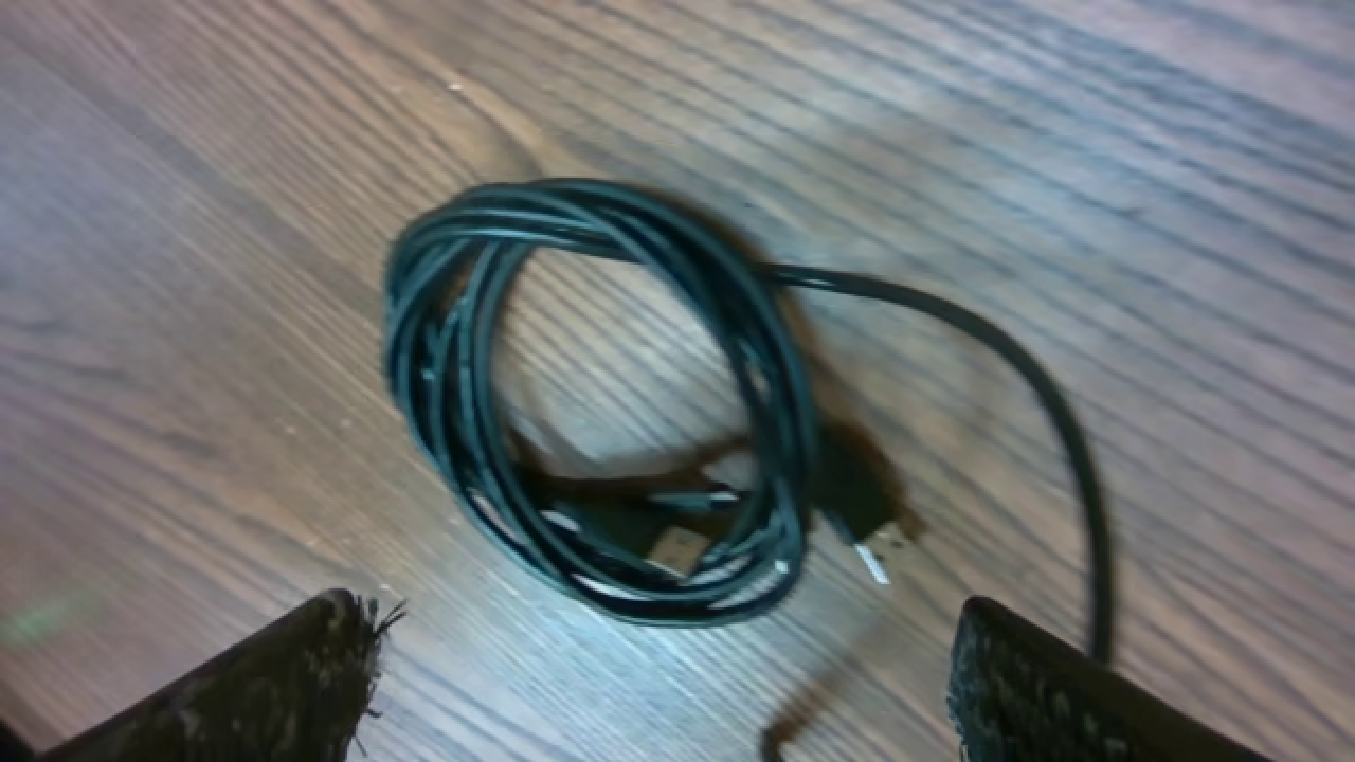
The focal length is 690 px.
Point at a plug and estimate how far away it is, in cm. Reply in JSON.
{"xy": [854, 485], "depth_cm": 18.1}
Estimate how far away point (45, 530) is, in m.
0.289
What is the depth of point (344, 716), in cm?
8.9
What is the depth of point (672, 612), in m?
0.187
